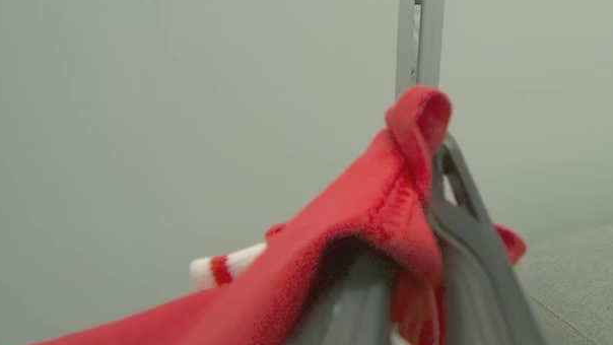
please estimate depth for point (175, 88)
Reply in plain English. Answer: 69.8 cm or so.
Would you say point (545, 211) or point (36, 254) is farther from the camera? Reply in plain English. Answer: That would be point (545, 211).
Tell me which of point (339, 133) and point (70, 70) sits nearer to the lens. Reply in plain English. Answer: Point (70, 70) is closer to the camera.
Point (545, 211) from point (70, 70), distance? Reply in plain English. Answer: Looks like 88.0 cm.
